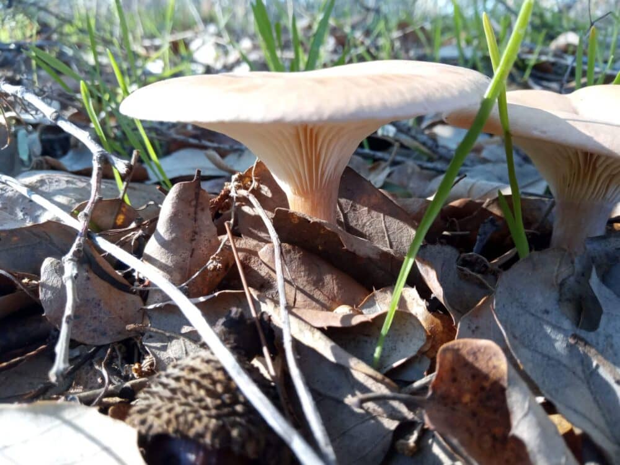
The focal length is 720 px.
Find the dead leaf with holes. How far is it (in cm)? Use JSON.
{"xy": [185, 241], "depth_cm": 14.5}
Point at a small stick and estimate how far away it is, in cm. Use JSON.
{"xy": [73, 273], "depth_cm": 12.3}
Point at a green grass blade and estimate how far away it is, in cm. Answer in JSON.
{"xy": [508, 145], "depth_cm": 13.8}
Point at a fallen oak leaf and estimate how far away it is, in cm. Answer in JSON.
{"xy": [341, 249], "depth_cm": 14.2}
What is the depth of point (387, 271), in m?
0.143
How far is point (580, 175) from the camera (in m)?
0.160
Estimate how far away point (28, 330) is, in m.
0.141
